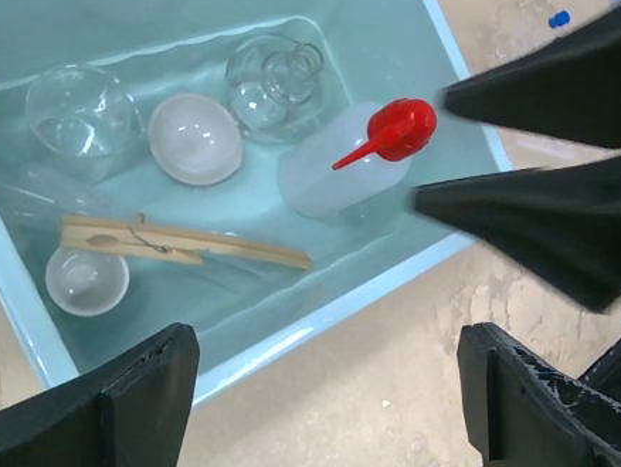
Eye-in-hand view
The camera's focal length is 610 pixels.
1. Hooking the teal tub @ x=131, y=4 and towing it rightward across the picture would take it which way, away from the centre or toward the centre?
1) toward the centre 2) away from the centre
1
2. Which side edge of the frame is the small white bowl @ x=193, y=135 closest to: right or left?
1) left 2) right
1
